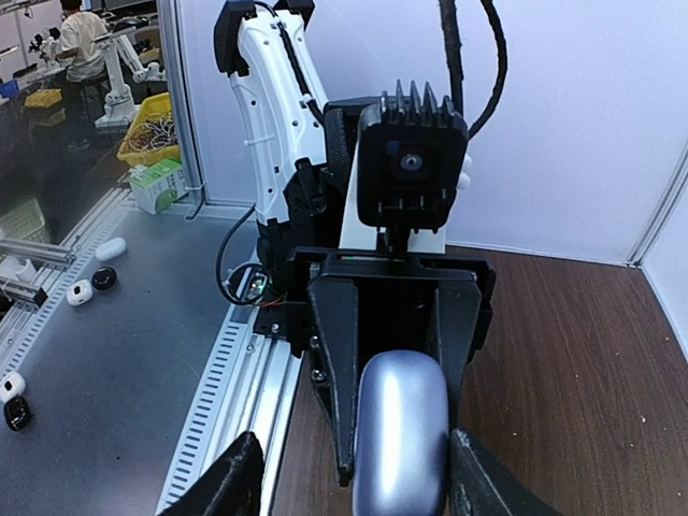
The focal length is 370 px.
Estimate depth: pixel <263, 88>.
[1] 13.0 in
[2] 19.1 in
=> [1] 13.0 in
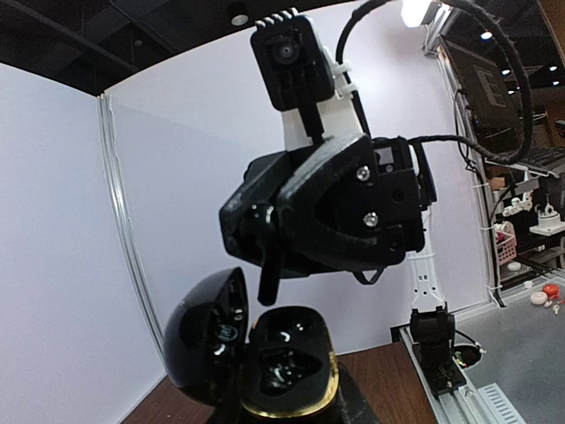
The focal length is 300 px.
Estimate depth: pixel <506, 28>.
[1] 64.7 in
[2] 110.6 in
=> [2] 110.6 in
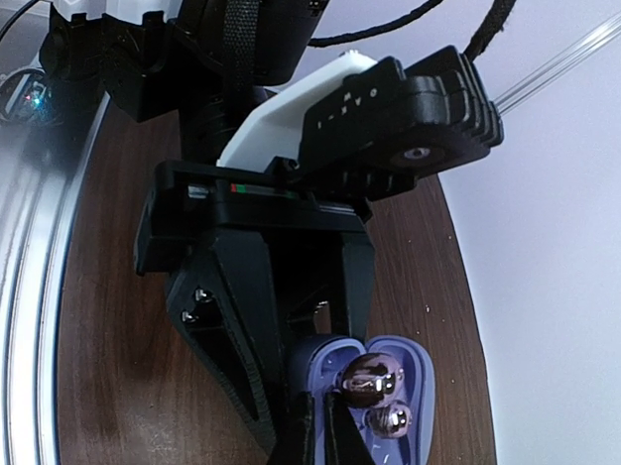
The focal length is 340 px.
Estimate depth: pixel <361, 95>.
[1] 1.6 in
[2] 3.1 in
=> [2] 3.1 in
